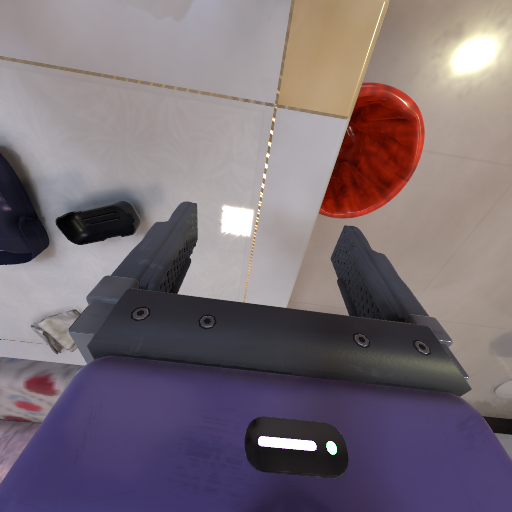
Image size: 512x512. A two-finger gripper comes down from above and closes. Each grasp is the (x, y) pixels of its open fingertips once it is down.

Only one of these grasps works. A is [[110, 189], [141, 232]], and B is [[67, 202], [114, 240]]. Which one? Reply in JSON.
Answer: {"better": "B", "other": "off_balance"}

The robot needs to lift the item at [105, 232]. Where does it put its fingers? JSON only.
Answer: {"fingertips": [[88, 197], [117, 238]]}

